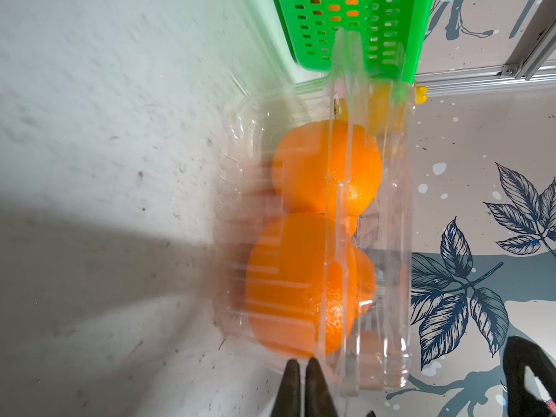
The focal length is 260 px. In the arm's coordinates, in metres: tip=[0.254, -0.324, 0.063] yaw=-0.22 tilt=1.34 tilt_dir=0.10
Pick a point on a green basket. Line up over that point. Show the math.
Green basket: pixel (389, 23)
Spot straight below the gripper: (182, 348)
Error right in the picture ~ 0.100 m
Error up in the picture ~ 0.154 m
Picture right, in the arm's axes = (cos(yaw), sin(yaw)) = (cos(-0.22), sin(-0.22)) = (0.976, -0.218)
Picture up, in the arm's axes = (-sin(yaw), cos(yaw)) = (0.218, 0.976)
Move = error right * picture right + error up * picture up = 0.100 * (0.976, -0.218) + 0.154 * (0.218, 0.976) = (0.131, 0.129) m
New position = tip + move = (0.254, -0.324) + (0.131, 0.129) = (0.385, -0.195) m
Distance to move = sqrt(0.131**2 + 0.129**2) = 0.184 m
Lined up before moving (within 0.02 m)? 0.184 >= 0.02, so no
